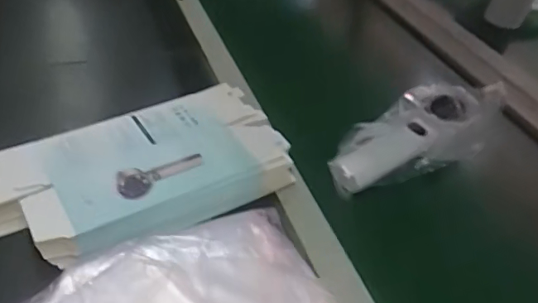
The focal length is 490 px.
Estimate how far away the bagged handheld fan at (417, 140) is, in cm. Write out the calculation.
Endpoints: (328, 163), (505, 100)
Real size ≈ 18.2 cm
Size in pixels = √((505 − 328)² + (163 − 100)²) = 188 px
Distance from the camera = focal length × real size / size in pixels = 490 × 18.2 / 188 = 47.4 cm
